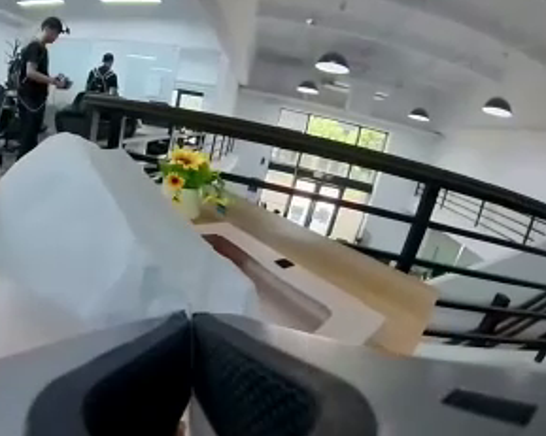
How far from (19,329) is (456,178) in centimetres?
143.3

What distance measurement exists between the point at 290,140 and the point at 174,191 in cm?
62.6

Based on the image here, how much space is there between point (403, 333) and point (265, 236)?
365 mm

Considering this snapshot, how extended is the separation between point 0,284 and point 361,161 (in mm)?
1148

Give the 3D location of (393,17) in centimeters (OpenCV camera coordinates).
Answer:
(226.6, -328.7, 426.9)

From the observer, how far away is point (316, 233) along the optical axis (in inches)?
32.45

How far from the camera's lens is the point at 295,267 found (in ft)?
1.463

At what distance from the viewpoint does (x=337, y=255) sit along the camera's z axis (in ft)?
2.306

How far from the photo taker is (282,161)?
6.923 meters

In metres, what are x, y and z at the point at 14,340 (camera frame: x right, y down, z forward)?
(-0.238, 0.132, 0.196)

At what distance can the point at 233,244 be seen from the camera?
456mm

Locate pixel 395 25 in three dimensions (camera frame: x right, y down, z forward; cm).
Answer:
(239.1, -330.7, 451.3)

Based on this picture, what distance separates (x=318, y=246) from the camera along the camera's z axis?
734mm

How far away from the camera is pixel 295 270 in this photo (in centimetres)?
43.2

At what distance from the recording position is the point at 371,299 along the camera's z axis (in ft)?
1.755

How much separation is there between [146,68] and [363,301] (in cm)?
542.3

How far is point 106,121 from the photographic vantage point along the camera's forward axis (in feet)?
3.629
